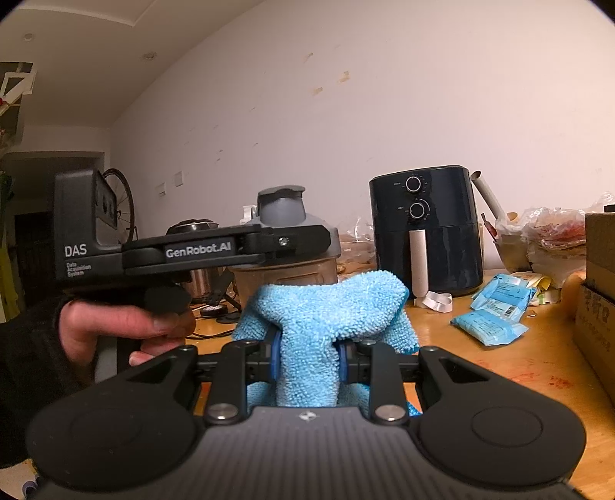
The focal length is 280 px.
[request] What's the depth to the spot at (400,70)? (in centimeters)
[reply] 92.3 cm
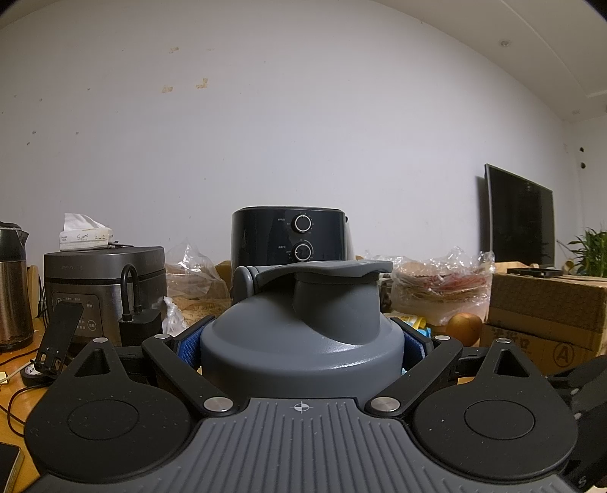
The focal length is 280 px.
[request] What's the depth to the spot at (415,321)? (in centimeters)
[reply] 57.6 cm
